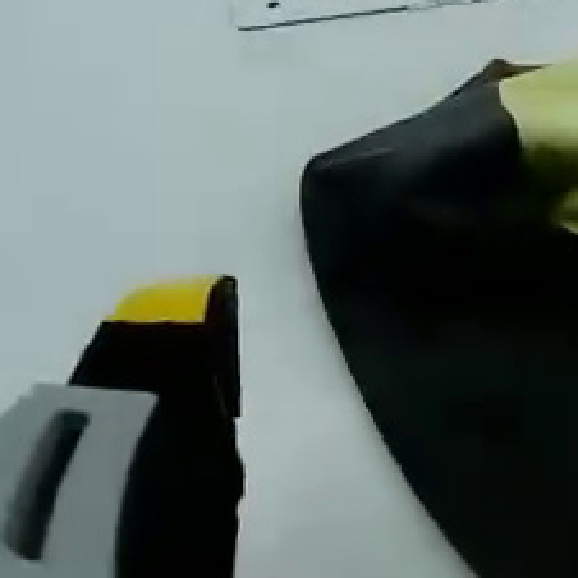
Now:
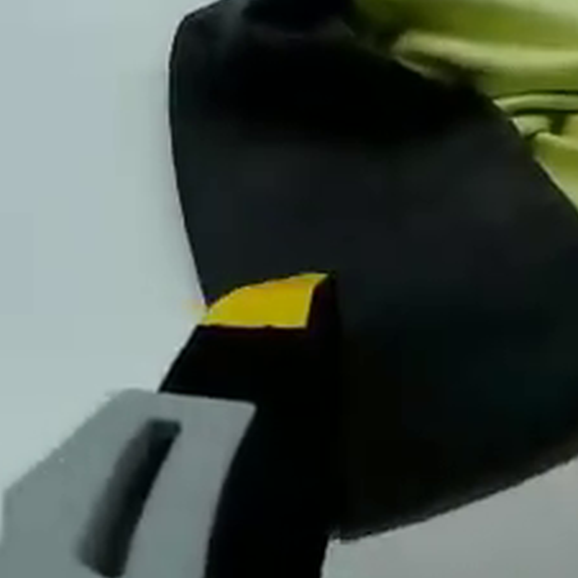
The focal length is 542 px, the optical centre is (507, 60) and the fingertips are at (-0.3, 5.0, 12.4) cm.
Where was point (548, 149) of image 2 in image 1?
out of view
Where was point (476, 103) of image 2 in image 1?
out of view
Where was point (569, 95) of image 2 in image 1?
out of view
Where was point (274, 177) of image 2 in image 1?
[452, 367]
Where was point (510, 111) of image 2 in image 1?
out of view
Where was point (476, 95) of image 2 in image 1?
out of view
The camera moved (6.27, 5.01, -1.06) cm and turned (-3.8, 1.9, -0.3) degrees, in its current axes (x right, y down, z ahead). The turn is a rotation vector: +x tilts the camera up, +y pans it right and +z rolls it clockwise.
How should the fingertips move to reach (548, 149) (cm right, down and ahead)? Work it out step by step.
In image 1: out of view, so can't triangulate
Depth ≈ 19.8 cm
Right of the camera = (x − centre x) × depth / focal length = (548 − 507) × 19.8 / 542 = 1.5 cm
Down from the camera = (y − centre y) × depth / focal length = (149 − 60) × 19.8 / 542 = 3.3 cm
Offset = (right, down, depth) − fingertips = (1.5, 3.3, 19.8) − (-0.3, 5.0, 12.4) = (1.8, -1.7, 7.4) cm
Would the fingertips close on that exact spot? no
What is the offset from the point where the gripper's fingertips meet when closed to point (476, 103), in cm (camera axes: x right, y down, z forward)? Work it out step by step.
In image 1: out of view, so can't triangulate
Depth ≈ 20.1 cm
Right of the camera = (x − centre x) × depth / focal length = (476 − 507) × 20.1 / 542 = -1.1 cm
Down from the camera = (y − centre y) × depth / focal length = (103 − 60) × 20.1 / 542 = 1.6 cm
Offset = (right, down, depth) − fingertips = (-1.1, 1.6, 20.1) − (-0.3, 5.0, 12.4) = (-0.8, -3.4, 7.7) cm
Would the fingertips close on that exact spot? no
